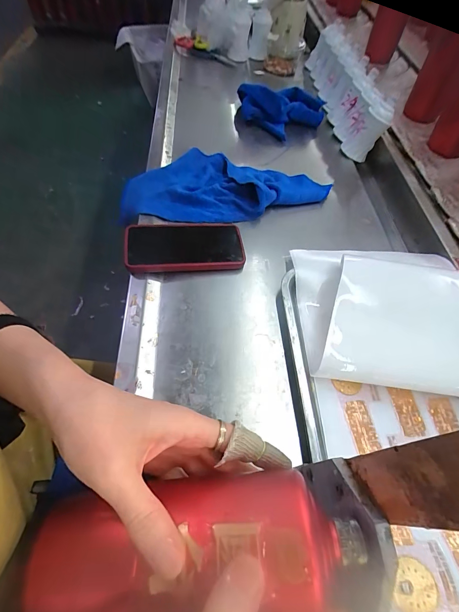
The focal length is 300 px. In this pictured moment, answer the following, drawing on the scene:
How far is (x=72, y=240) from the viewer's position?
4.464 feet

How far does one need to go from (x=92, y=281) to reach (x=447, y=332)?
1225 millimetres

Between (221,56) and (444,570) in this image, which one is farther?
(221,56)

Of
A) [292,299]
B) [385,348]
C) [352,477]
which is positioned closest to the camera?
[352,477]

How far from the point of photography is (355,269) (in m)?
0.397

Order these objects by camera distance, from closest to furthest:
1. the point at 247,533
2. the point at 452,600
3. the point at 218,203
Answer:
the point at 247,533 < the point at 452,600 < the point at 218,203

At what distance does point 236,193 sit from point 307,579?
1.602 feet

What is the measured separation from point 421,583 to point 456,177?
0.663m

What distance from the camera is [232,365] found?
0.361m

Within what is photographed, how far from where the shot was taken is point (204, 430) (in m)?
0.204

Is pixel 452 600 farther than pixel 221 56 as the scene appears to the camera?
No

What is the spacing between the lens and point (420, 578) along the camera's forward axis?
0.849 feet

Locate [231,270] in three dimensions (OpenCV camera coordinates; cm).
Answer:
(0.3, -5.1, 44.5)

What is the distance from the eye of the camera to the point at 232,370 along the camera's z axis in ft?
1.176

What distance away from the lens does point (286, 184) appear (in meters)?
0.554

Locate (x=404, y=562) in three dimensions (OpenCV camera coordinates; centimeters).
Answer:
(15.3, 22.4, 26.6)

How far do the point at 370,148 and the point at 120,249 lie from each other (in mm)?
916

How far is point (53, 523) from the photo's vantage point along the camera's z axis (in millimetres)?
201

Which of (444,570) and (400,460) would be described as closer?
(400,460)

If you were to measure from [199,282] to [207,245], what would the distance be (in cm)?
6.0

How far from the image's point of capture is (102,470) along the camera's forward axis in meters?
0.165

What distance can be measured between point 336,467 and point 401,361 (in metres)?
0.191

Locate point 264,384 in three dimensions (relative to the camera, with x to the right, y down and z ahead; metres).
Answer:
(0.041, 0.091, 0.355)
